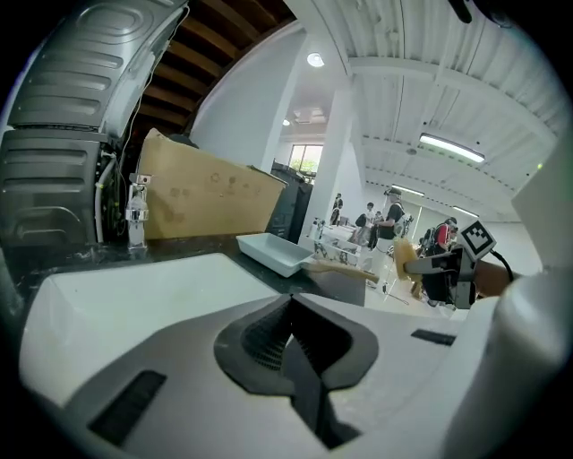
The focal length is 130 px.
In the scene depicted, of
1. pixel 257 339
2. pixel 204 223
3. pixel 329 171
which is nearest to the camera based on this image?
pixel 257 339

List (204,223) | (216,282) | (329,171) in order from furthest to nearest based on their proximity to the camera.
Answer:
(329,171) → (204,223) → (216,282)

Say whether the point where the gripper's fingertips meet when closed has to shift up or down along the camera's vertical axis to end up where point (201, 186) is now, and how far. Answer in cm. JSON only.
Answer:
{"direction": "up", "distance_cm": 18.1}

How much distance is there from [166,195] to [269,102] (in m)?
0.972

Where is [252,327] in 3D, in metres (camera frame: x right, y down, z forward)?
(-0.019, 0.053, 0.061)

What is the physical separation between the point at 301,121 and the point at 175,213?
3.987 meters

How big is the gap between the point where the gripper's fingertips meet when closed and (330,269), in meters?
0.235

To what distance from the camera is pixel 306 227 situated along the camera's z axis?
160.0cm

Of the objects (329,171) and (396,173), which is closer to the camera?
(329,171)

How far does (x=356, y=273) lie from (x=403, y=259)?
0.110 m

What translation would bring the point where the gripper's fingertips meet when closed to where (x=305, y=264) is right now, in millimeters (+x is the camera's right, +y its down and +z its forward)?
(39, 39, 229)

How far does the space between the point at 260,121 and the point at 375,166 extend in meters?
4.442

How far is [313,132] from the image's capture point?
3145mm

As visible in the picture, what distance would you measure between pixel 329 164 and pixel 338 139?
33.9 centimetres

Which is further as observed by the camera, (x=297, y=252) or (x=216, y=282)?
(x=297, y=252)

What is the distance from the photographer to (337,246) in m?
1.297

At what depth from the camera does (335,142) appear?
1.383m

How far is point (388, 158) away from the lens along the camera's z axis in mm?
2969

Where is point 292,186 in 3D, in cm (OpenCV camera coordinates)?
(5.0, -42.4, 136.5)

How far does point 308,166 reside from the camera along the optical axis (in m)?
3.835

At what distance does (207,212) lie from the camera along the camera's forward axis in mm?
414

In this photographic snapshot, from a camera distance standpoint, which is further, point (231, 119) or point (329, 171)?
point (329, 171)

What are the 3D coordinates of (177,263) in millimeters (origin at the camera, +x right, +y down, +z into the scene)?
(-261, 84, 266)

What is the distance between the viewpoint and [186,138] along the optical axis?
88.7 cm

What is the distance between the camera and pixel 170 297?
0.577 ft

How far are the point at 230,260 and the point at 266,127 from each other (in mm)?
887

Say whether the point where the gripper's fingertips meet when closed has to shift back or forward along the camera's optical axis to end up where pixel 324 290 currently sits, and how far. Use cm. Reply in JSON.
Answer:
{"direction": "forward", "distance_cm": 18.1}
